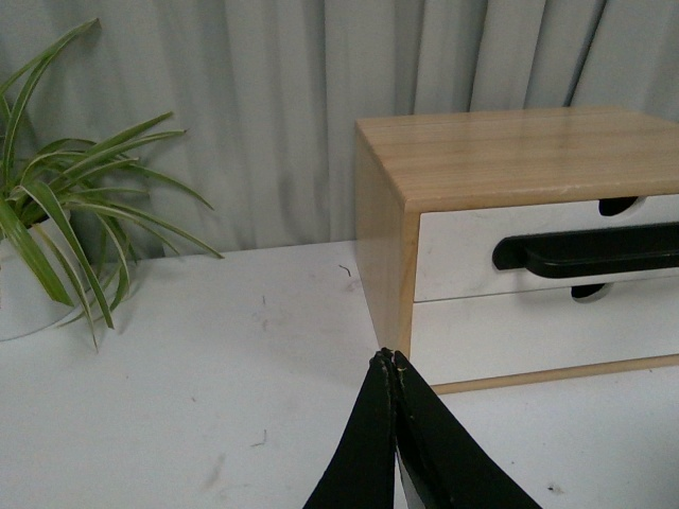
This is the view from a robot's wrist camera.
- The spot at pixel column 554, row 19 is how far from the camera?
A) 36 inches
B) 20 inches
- B
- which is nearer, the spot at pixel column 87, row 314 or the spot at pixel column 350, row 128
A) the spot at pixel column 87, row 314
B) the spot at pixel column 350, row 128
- A
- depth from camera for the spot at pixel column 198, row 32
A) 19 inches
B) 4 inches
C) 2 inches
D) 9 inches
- A
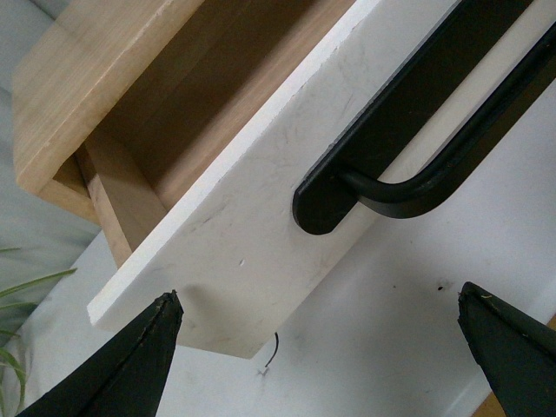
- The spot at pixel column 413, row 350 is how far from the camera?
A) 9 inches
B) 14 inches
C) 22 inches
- A
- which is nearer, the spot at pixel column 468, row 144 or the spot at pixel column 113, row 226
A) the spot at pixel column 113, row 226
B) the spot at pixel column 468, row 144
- B
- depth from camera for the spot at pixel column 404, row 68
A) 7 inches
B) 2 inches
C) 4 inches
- C
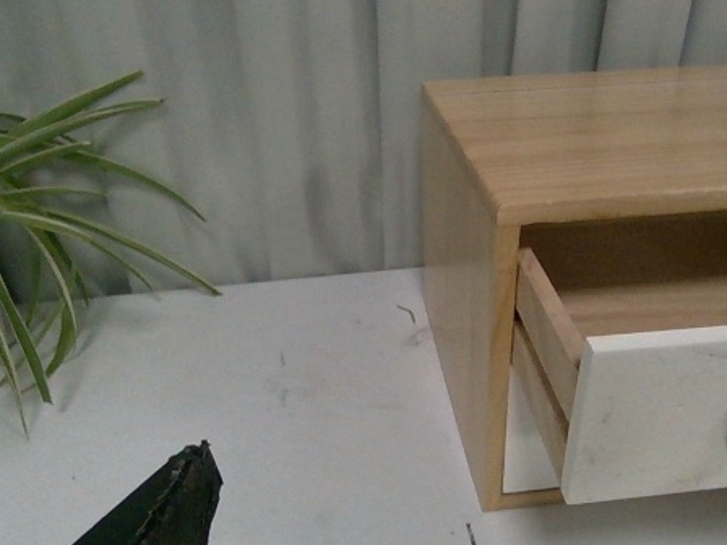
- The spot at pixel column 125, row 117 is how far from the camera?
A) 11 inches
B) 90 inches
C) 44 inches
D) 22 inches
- D
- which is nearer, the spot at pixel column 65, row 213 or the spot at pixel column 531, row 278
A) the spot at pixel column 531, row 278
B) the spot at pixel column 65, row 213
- A
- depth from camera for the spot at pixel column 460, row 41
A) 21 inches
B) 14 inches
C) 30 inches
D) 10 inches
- A
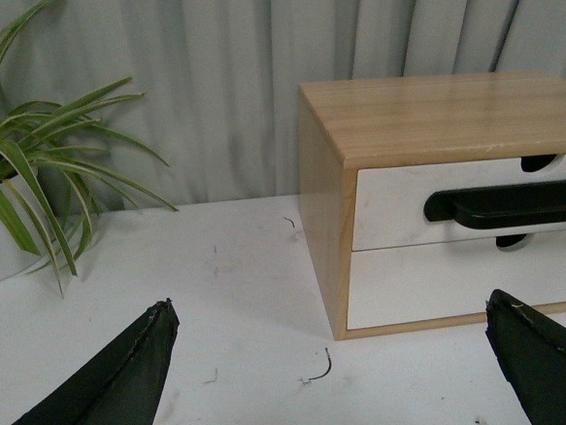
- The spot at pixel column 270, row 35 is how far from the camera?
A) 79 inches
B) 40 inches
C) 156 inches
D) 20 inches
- D
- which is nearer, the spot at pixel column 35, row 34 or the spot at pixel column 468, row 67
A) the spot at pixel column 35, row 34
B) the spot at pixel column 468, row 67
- A
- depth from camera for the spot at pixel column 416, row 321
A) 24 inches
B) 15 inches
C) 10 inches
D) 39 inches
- B
